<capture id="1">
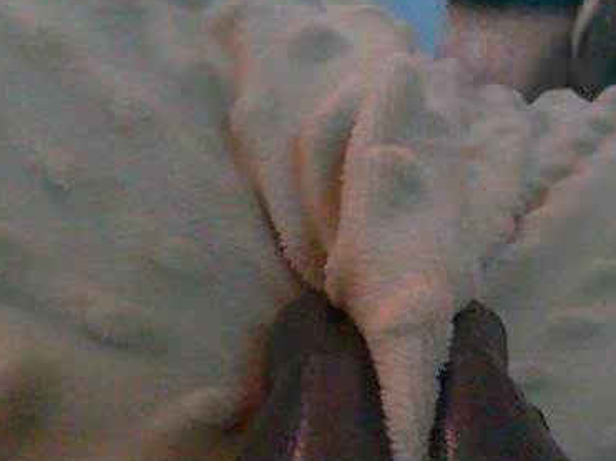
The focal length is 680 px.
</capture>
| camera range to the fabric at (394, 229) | 3.4 inches. |
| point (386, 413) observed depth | 2.7 inches. |
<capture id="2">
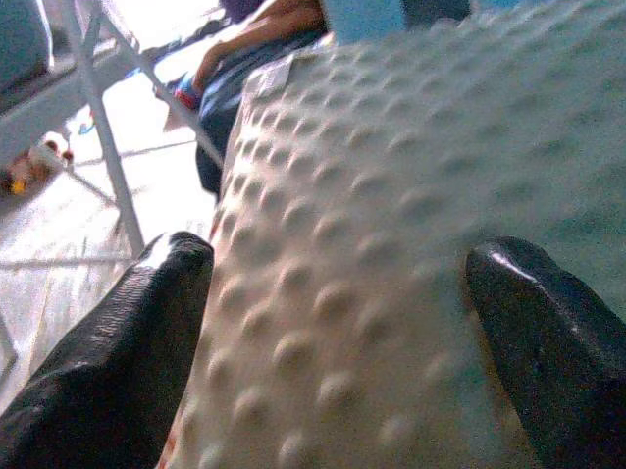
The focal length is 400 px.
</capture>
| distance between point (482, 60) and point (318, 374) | 6.0 inches. |
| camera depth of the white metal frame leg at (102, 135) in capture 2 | 21.1 inches. |
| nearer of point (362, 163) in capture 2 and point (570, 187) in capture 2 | Point (570, 187) in capture 2. |
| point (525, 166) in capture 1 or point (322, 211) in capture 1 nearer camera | Point (322, 211) in capture 1. |
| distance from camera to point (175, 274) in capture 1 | 3.8 inches. |
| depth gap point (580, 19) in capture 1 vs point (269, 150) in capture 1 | 29.1 inches. |
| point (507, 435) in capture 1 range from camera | 2.5 inches. |
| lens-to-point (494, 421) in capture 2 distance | 3.3 inches. |
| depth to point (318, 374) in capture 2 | 4.0 inches. |
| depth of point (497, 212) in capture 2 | 4.4 inches. |
